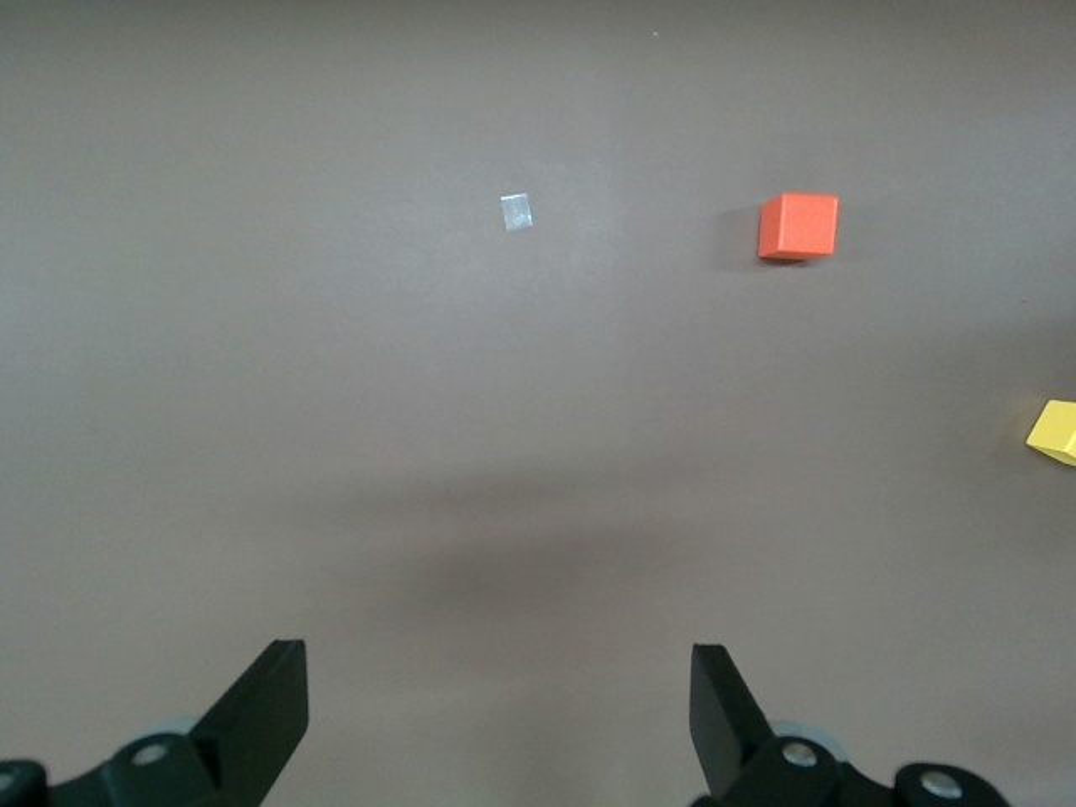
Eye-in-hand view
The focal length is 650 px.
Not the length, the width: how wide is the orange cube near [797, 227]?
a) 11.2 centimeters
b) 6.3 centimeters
b
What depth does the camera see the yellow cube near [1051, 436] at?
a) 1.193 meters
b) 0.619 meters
b
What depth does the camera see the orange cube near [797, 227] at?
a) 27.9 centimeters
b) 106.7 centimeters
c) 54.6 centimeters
c
